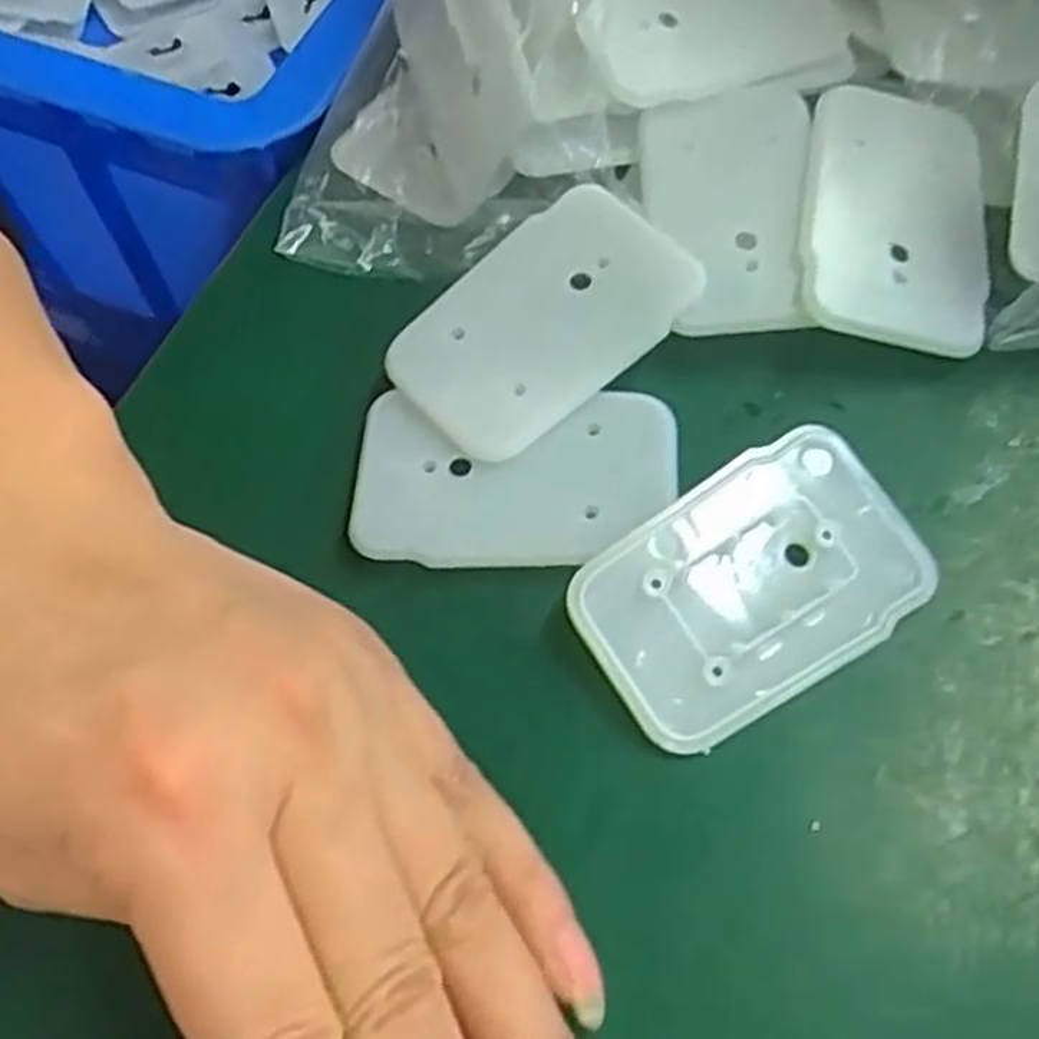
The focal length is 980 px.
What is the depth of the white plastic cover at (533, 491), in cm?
21.2
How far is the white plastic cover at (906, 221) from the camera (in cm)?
22.1
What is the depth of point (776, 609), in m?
0.188
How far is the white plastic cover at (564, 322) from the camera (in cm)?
22.0
